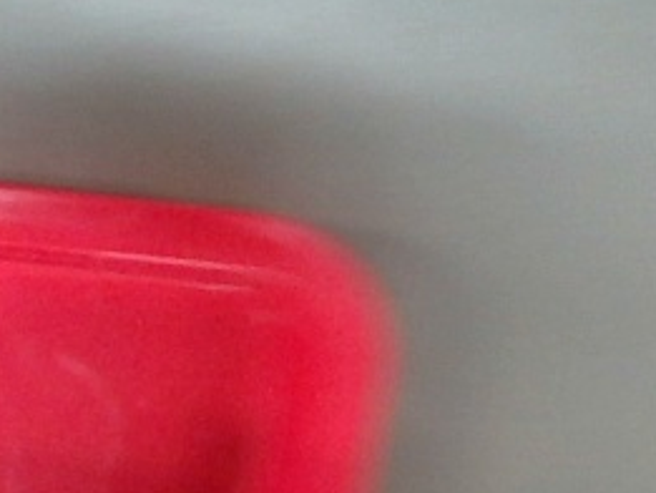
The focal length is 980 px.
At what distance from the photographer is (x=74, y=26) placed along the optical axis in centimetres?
24.1

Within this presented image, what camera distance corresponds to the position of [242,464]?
0.27 meters

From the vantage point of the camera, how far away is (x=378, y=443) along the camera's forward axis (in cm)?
27.5

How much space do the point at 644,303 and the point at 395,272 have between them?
0.226 feet

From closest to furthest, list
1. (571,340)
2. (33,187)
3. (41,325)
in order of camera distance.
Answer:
1. (33,187)
2. (41,325)
3. (571,340)

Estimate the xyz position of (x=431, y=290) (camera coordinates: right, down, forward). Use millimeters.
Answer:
(27, 12, 268)

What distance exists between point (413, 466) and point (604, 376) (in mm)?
58

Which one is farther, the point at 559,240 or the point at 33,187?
the point at 559,240

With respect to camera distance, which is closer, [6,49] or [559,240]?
[6,49]

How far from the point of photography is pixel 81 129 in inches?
9.70

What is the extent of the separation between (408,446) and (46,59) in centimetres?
14.3

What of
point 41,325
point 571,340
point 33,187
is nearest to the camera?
point 33,187

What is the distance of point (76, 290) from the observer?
9.97 inches

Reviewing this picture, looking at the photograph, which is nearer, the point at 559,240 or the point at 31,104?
the point at 31,104

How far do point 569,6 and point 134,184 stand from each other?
0.382 ft

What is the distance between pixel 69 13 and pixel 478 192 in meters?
0.11

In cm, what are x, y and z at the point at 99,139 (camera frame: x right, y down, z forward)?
(-5.8, -2.7, 24.7)

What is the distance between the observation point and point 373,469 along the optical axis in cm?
27.7

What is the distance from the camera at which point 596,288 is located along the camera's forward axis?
274 millimetres

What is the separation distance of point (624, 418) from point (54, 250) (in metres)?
0.17

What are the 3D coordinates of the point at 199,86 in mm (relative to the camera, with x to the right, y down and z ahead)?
(-33, -39, 248)

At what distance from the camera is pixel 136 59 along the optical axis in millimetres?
245

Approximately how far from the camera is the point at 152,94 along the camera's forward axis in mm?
247
